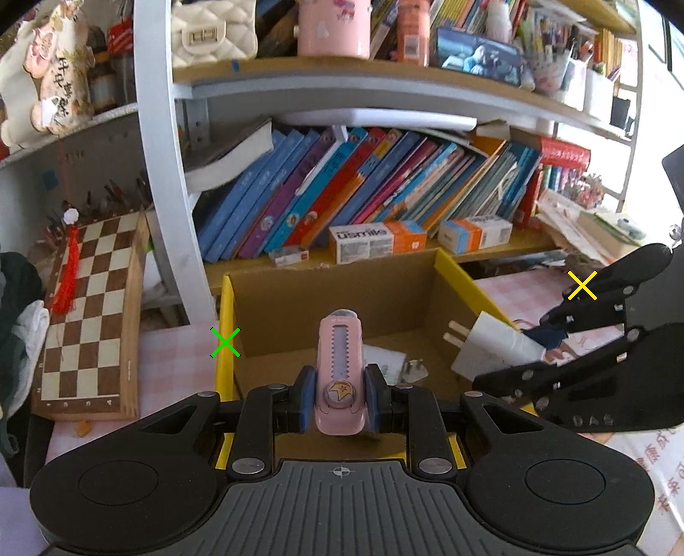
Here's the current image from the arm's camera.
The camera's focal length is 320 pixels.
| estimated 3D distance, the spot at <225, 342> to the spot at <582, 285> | 259 mm |
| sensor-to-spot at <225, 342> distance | 235 mm |
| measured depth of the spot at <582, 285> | 164 mm |
